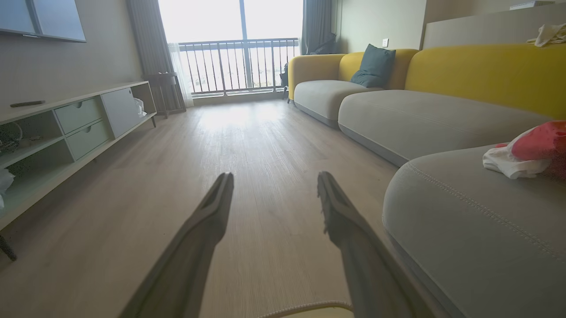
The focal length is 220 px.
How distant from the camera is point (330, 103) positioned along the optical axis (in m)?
1.904

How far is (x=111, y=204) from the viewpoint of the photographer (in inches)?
42.52

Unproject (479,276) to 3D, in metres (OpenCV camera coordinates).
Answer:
(0.386, 0.242, 0.401)

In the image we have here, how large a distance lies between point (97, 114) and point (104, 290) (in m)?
1.170

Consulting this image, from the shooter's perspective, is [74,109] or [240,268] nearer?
[240,268]

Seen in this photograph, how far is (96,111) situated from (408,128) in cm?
186.1

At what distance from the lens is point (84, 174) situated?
140.5 centimetres

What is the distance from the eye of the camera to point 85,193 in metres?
1.189

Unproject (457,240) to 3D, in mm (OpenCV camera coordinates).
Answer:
(376, 188, 447)

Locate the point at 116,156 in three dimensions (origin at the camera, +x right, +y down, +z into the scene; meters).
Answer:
(-1.283, 0.031, 1.666)

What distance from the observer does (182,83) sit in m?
3.110

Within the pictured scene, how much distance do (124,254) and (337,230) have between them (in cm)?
98.9

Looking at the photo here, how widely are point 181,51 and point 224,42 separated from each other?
0.665 meters

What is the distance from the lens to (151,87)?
2723 mm

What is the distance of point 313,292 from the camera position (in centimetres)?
62.1

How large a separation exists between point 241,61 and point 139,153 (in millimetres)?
2450

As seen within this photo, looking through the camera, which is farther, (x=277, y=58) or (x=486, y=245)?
(x=277, y=58)

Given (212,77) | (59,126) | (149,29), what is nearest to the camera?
(59,126)

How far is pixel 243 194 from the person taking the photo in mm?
1111

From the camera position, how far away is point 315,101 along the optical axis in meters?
2.199

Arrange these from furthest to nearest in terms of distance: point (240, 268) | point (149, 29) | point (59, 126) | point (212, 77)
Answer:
point (212, 77)
point (149, 29)
point (59, 126)
point (240, 268)

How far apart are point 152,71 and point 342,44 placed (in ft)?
9.000

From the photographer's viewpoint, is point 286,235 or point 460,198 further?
point 286,235
